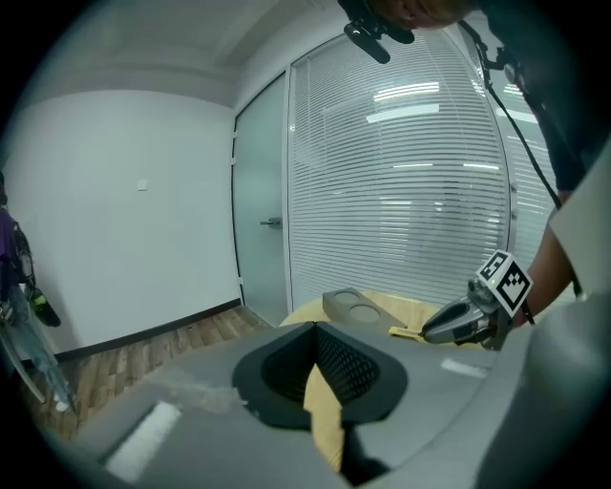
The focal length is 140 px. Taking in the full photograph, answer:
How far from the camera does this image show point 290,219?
87.9cm

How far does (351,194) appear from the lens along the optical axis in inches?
24.78

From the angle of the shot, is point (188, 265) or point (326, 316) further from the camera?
point (188, 265)

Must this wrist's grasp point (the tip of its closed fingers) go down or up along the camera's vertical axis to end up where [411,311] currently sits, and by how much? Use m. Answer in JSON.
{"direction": "down", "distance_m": 0.170}

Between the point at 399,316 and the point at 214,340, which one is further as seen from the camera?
the point at 214,340

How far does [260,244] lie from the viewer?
1.161 meters

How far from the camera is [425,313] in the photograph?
38.2 cm

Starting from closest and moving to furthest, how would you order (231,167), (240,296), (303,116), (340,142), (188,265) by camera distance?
1. (340,142)
2. (303,116)
3. (188,265)
4. (231,167)
5. (240,296)

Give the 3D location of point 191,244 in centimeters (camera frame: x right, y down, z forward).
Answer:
(-114.0, -2.6, 118.3)

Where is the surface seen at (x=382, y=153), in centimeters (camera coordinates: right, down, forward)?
(31.3, -39.7, 51.0)

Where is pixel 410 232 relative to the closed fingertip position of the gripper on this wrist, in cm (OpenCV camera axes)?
(39.4, -10.9, 39.1)

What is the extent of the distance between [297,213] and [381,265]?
539 mm

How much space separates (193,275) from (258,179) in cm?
114.1

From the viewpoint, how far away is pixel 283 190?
33.75 inches

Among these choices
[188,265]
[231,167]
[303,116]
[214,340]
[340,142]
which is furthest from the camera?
[231,167]

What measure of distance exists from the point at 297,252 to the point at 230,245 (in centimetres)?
99.1

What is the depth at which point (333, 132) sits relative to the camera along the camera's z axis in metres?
0.620

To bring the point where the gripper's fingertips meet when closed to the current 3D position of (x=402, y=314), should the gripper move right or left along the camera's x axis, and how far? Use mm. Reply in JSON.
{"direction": "right", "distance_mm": 302}

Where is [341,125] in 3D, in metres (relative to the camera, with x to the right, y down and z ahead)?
(0.165, -0.609, 0.590)

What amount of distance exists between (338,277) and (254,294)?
1.038 meters

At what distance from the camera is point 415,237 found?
489 mm

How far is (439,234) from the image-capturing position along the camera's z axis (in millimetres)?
430

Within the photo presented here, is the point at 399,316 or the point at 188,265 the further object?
the point at 188,265

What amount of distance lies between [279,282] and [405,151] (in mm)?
1086

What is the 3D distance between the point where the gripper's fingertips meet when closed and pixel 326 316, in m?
0.367

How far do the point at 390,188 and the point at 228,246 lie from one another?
1.558 metres

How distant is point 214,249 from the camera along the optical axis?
1.360 metres
